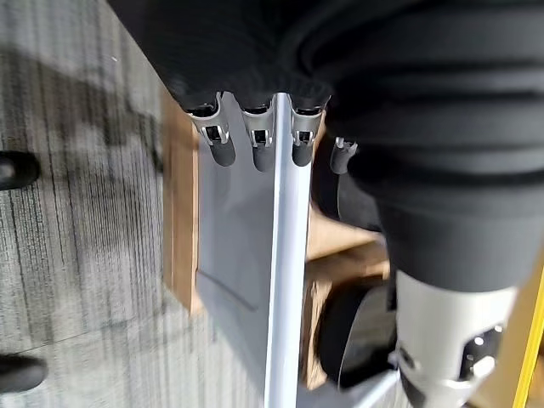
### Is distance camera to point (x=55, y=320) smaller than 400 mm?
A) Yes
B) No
B

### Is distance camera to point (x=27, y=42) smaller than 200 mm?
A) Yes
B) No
B

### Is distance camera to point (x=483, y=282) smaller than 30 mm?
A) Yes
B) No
B

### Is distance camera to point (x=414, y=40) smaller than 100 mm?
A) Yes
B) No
A

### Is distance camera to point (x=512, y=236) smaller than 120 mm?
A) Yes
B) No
A

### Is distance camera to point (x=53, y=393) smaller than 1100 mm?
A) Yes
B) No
A

